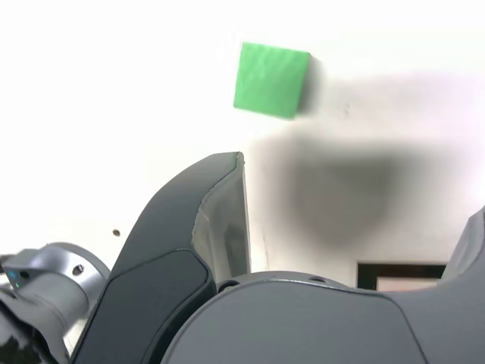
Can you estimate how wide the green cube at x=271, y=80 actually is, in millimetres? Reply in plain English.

The breadth of the green cube at x=271, y=80 is about 38 mm.

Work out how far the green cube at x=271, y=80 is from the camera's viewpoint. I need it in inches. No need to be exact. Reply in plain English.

Seen from the camera, the green cube at x=271, y=80 lies at a depth of 7 in.

